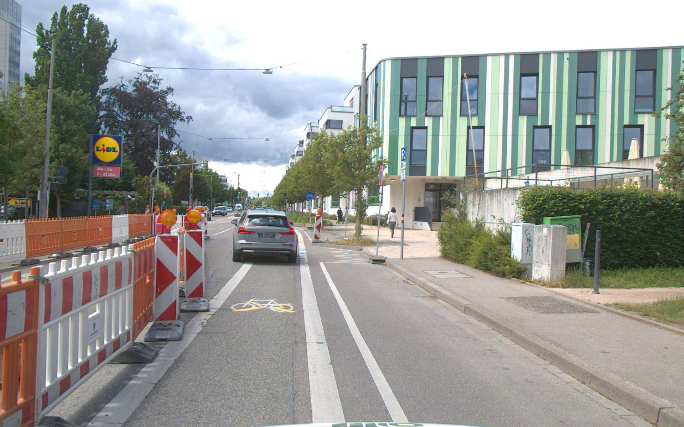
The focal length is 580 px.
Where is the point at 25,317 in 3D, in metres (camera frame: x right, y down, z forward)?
(-1.92, 0.61, 3.43)

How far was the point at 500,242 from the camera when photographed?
45.6 ft

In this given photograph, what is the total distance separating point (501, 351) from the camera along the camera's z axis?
655 centimetres

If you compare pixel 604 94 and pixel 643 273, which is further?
pixel 604 94

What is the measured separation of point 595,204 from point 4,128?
86.7 feet

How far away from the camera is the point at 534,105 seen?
37712 millimetres

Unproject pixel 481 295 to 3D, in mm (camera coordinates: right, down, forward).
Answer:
(2373, 1454, 10230)

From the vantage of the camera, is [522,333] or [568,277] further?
[568,277]

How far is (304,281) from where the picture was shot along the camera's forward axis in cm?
1297

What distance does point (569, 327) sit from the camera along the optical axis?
7.46 metres

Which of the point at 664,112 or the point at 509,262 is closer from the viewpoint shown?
the point at 664,112

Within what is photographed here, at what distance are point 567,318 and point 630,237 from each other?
20.0ft

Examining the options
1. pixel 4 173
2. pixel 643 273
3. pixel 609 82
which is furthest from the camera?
pixel 609 82

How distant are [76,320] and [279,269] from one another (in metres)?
11.1

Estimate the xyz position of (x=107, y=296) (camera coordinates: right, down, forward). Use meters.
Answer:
(-2.07, 0.71, 4.97)

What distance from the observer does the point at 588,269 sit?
12.7 meters

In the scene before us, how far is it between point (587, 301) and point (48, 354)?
8.26 meters

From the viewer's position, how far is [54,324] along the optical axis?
383 cm

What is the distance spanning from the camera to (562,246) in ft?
37.8

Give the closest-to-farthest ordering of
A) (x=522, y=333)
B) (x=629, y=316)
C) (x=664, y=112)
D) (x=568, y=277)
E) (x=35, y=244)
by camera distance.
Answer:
(x=522, y=333), (x=629, y=316), (x=664, y=112), (x=568, y=277), (x=35, y=244)

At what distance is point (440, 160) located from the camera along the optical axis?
3894 cm

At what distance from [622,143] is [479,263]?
25.7 meters

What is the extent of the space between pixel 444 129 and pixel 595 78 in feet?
32.5
